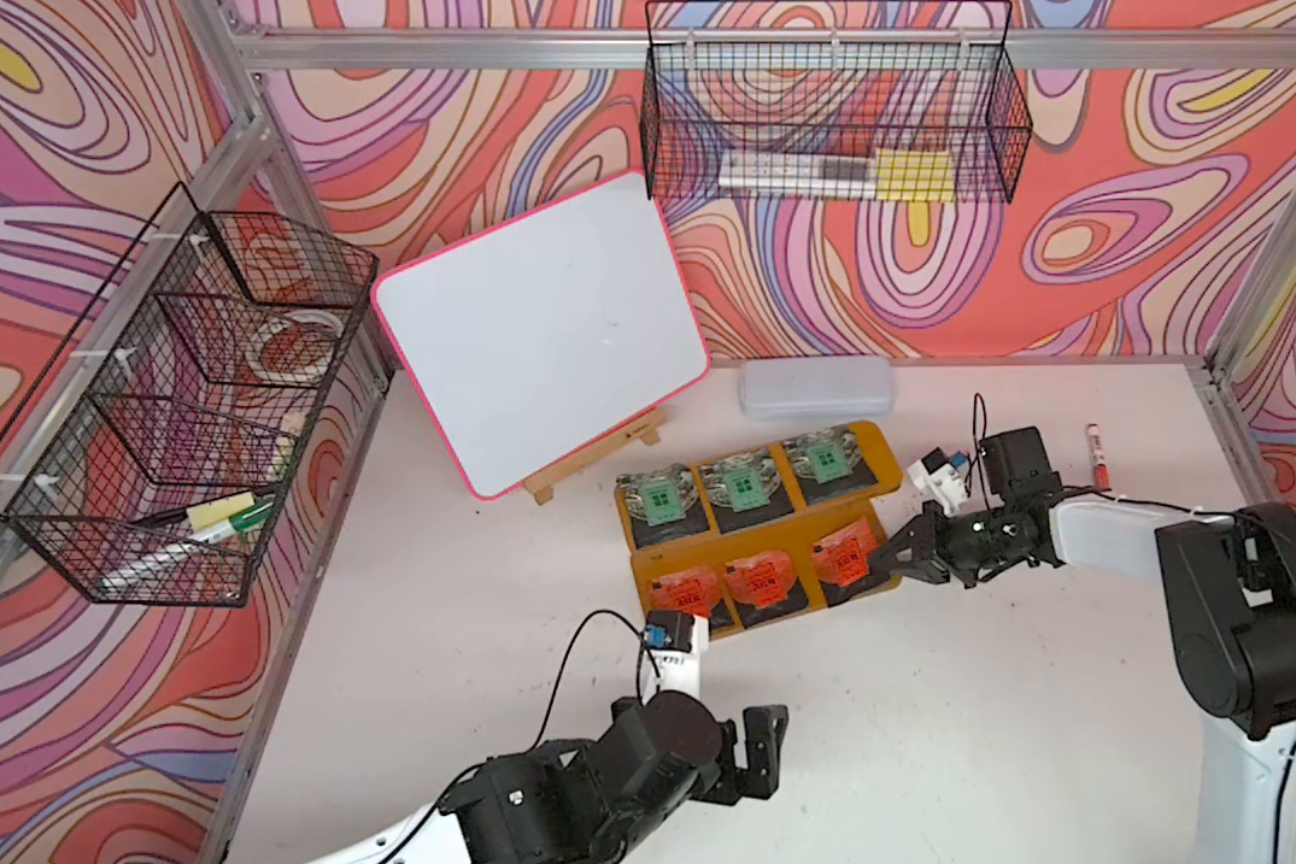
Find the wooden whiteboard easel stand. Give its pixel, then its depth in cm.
(541, 488), 104.2 cm
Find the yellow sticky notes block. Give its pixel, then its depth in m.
(896, 170), 0.930 m
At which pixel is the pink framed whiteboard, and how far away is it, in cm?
(502, 329), 91.4 cm
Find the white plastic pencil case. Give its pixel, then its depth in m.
(789, 387), 1.207 m
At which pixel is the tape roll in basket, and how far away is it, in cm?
(304, 345), 88.6 cm
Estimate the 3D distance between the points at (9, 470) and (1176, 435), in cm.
119.5
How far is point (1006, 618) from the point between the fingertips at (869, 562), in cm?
16.6
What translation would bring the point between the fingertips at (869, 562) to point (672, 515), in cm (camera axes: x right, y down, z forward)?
-21.0, -5.9, -9.2
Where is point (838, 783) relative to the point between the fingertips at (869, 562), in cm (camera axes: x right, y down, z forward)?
-4.5, 20.2, -11.4
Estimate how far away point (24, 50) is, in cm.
67.1
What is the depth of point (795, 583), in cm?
99.5
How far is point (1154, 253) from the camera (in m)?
1.141
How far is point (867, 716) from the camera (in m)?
0.911
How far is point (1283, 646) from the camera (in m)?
0.552
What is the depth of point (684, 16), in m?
0.915
